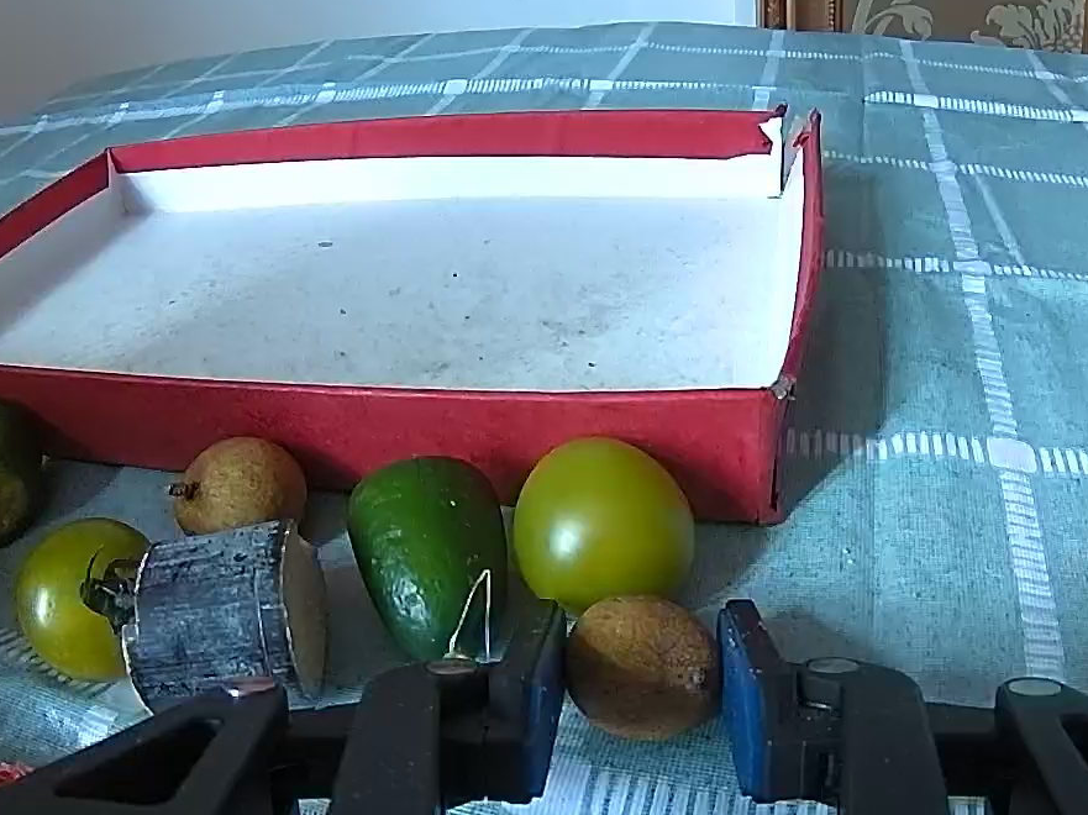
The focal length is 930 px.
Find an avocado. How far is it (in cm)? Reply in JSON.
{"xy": [427, 555], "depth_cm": 16.0}
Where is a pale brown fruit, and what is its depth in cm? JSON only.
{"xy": [242, 483], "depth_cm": 18.4}
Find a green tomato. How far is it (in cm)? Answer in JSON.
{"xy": [605, 525], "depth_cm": 16.3}
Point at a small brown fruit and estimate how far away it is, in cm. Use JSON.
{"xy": [641, 668], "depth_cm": 12.9}
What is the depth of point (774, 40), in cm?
58.2
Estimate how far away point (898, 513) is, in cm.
19.9
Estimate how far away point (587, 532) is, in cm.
16.3
